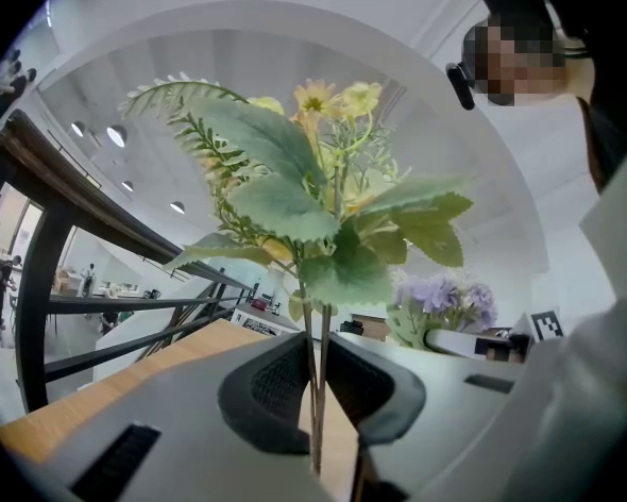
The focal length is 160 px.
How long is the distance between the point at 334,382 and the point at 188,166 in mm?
4709

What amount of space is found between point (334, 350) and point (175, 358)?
425mm

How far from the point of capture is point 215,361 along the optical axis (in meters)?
0.06

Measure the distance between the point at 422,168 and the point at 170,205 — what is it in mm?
6450

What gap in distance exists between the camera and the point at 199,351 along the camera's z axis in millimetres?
359

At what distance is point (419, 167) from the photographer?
2006 millimetres

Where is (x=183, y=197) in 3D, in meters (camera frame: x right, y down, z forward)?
(-3.797, -1.605, 3.805)

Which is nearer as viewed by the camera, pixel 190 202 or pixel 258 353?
pixel 258 353

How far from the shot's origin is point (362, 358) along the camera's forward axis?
0.07 meters

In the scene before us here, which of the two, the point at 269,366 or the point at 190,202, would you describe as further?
the point at 190,202

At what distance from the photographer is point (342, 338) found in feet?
0.31

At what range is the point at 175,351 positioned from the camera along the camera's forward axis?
0.29m

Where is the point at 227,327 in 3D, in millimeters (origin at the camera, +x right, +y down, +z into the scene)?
(-455, 404, 742)

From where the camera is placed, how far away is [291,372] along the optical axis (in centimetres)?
8.0

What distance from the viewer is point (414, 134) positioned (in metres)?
1.63

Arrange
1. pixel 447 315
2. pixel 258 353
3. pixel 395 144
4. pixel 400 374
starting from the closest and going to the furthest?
pixel 400 374, pixel 258 353, pixel 447 315, pixel 395 144

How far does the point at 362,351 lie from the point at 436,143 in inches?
104.97

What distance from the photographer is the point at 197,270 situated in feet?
2.35

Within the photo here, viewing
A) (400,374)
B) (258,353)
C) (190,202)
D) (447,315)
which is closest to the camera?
(400,374)

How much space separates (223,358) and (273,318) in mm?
2273

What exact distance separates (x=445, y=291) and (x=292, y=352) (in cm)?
20.8

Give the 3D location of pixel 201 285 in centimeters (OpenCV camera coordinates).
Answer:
(-294.3, 89.7, 364.0)

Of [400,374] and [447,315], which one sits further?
[447,315]
